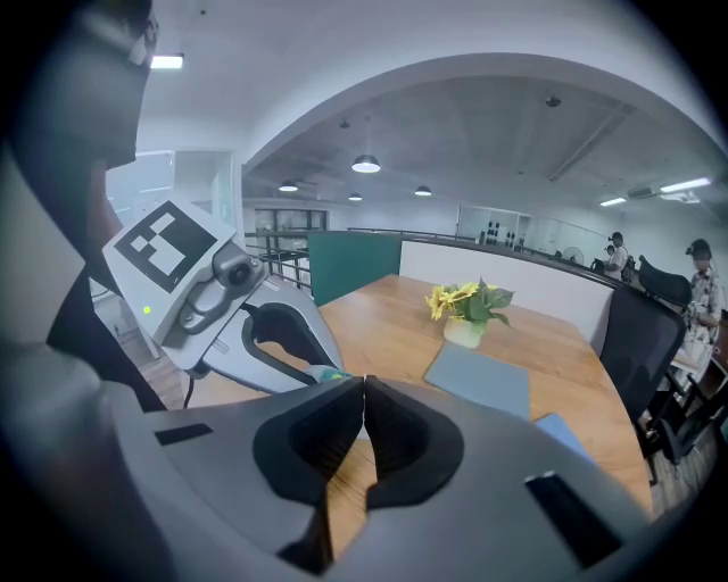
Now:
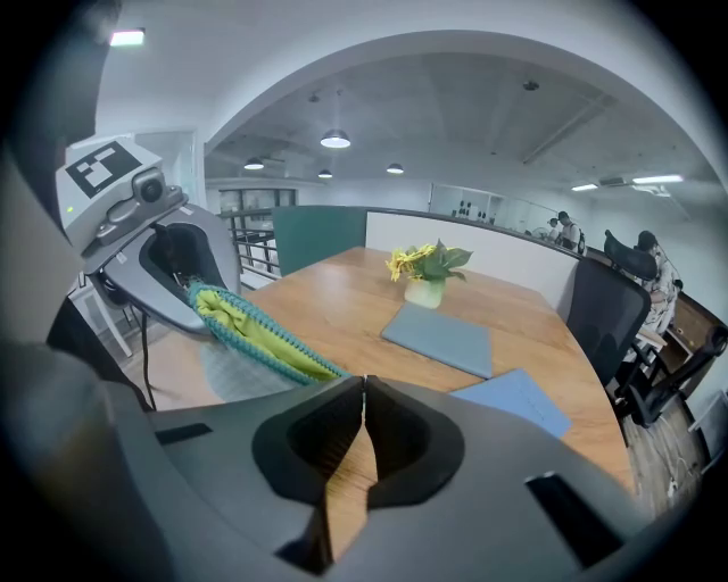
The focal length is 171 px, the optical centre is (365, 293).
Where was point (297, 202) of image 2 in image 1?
[328, 224]
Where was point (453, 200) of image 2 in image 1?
[481, 221]
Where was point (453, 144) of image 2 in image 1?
[479, 165]
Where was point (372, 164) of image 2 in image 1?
[401, 187]
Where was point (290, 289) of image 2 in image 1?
[329, 320]
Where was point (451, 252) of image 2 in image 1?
[493, 293]
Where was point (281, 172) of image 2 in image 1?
[313, 194]
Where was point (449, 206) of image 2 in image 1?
[478, 227]
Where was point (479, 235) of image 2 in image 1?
[516, 267]
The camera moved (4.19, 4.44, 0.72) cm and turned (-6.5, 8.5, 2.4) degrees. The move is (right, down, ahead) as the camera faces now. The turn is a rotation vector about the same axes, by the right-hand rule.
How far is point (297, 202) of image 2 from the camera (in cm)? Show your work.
In image 1: (328, 224)
Lens distortion: too large to triangulate
Estimated depth ≈ 497.9 cm
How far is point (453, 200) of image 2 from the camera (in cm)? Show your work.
In image 1: (481, 221)
Lens distortion: too large to triangulate
Estimated depth ≈ 420.9 cm
